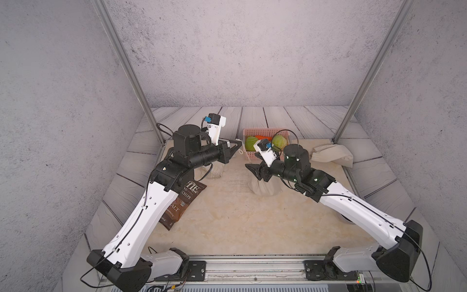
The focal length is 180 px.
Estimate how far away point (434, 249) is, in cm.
64.0
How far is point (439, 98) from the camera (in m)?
0.617
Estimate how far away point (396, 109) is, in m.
0.793
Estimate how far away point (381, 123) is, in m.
0.880
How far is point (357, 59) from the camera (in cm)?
88.4
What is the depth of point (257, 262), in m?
0.778
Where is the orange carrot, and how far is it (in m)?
(259, 137), 1.232 m
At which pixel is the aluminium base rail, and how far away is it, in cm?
(225, 270), 75.8 cm
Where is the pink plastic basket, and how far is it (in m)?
(279, 137), 1.136 m
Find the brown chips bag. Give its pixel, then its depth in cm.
(192, 190), 95.5 cm
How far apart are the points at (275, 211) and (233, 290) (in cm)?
37.9
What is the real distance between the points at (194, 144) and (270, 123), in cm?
79.2
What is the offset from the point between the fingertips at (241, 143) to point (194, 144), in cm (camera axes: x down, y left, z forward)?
1.1, 12.1, -15.1
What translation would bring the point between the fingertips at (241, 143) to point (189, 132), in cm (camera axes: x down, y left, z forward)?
-1.9, 13.3, -15.9
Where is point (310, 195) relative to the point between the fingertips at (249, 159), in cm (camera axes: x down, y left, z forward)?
9.4, -15.9, -18.9
